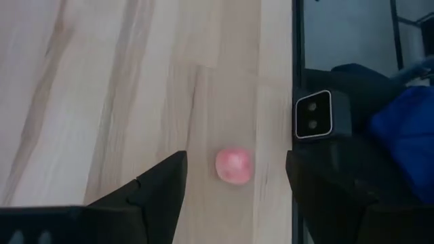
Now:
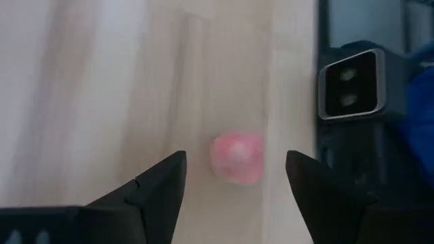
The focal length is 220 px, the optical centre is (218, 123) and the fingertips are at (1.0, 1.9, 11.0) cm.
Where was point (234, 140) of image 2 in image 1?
[231, 153]
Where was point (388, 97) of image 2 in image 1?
[334, 124]
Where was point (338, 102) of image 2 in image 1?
[307, 126]
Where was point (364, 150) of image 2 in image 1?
[325, 161]
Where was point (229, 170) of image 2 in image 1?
[228, 173]
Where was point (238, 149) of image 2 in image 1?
[234, 158]
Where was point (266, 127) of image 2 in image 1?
[255, 143]
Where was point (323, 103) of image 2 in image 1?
[296, 127]
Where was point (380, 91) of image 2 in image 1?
[331, 120]
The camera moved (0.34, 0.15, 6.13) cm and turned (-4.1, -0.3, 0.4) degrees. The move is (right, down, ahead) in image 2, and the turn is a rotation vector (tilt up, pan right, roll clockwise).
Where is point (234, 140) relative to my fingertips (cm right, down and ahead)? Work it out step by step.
Same point in image 1: (231, 153)
Lens distortion: small
With the camera's turn undone = (231, 153) rotated by (4.1, 0.3, -0.4) degrees = (232, 137)
Parallax in y = 137 − 140 = -3 px, too small to triangulate
Estimated depth ≈ 12.1 cm
Right of the camera = (x − centre x) × depth ÷ focal length = (234 − 218) × 12.1 ÷ 220 = 0.9 cm
Down from the camera = (y − centre y) × depth ÷ focal length = (140 − 123) × 12.1 ÷ 220 = 0.9 cm
From the fingertips = (right, down, depth) − fingertips = (0.9, 0.9, 12.1) − (1.0, 1.9, 11.0) = (-0.1, -1.0, 1.1) cm
Is that point where the fingertips would close? maybe
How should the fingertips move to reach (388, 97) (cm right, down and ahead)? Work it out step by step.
Same point in image 1: (334, 124)
Lens distortion: small
With the camera's turn undone = (334, 124) rotated by (4.1, 0.3, -0.4) degrees = (336, 107)
Parallax in x = 336 − 388 = -52 px
Pixels from centre = 336 − 218 = 118 px
Depth = (focal length × move right − pixels from centre × move ahead) ÷ parallax = (220 × 0.34 − 118 × 6.13) ÷ (-52) = (74.8 − 723.34) ÷ (-52) = -648.54 ÷ (-52) = 12.5 cm
Right of the camera = (x − centre x) × depth ÷ focal length = (388 − 218) × 12.5 ÷ 220 = 9.7 cm
Down from the camera = (y − centre y) × depth ÷ focal length = (97 − 123) × 12.5 ÷ 220 = -1.5 cm
From the fingertips = (right, down, depth) − fingertips = (9.7, -1.5, 12.5) − (1.0, 1.9, 11.0) = (8.7, -3.4, 1.5) cm
Is that point where the fingertips would close? no
